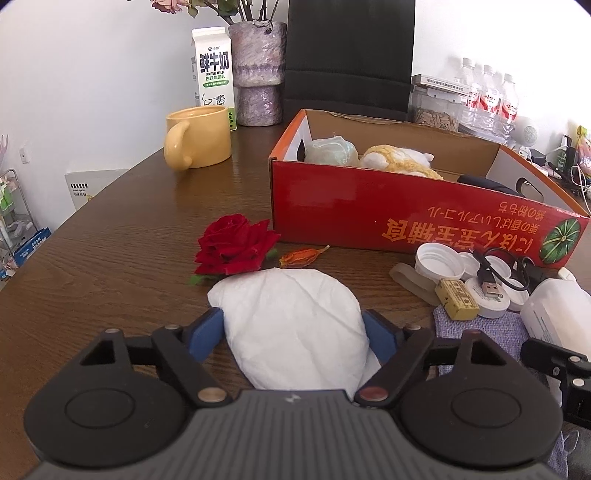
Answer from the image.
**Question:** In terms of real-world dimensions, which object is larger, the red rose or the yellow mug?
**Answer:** the yellow mug

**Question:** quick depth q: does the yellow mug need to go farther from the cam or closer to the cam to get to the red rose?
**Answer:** closer

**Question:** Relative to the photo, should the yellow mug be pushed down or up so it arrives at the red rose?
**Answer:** down

